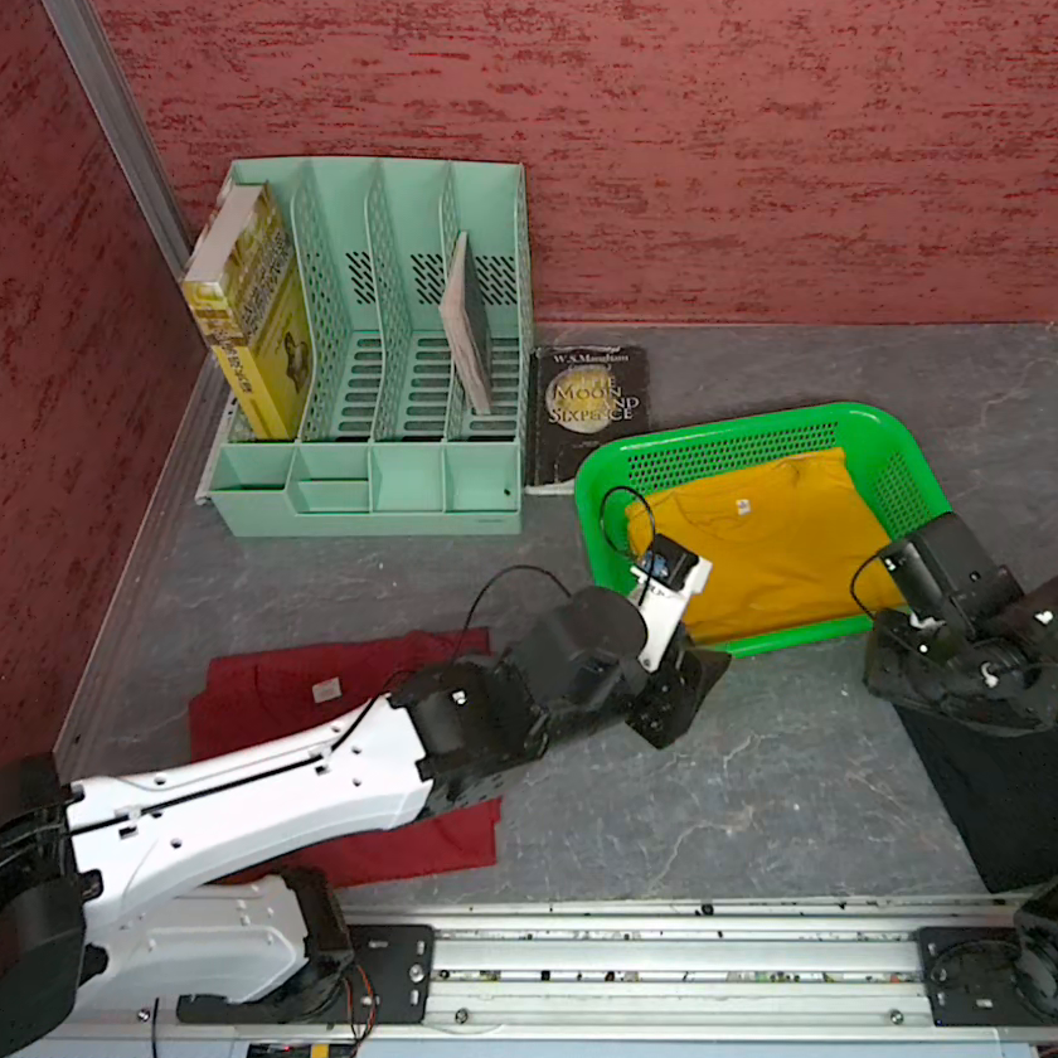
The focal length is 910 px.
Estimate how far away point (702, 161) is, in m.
1.071
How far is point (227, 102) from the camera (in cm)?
100.6
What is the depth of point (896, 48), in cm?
95.8
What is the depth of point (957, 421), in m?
1.143
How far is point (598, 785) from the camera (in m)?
0.854
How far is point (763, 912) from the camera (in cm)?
80.6
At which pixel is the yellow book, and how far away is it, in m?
(244, 299), 0.946 m
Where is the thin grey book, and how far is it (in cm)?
(462, 306), 99.7 cm
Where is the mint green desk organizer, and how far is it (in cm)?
(412, 277), 115.3 cm
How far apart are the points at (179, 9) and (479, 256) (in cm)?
40.6
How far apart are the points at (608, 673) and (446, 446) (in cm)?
48.2
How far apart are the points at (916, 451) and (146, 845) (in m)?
0.801
